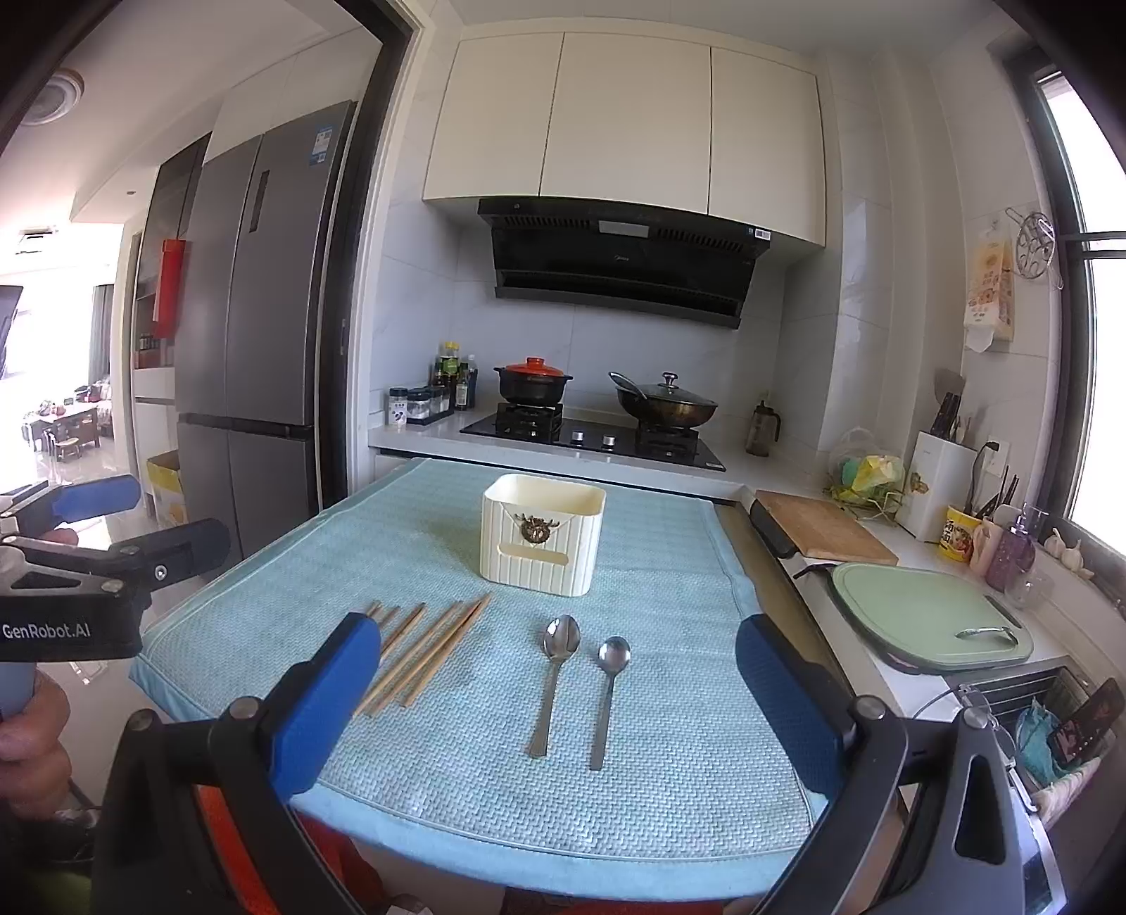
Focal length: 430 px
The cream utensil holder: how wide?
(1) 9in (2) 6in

2

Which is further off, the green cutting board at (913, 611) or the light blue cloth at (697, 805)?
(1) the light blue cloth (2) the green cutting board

2

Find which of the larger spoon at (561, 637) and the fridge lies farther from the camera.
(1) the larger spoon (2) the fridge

2

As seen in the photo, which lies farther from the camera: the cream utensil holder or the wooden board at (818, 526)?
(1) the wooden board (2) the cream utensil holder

1

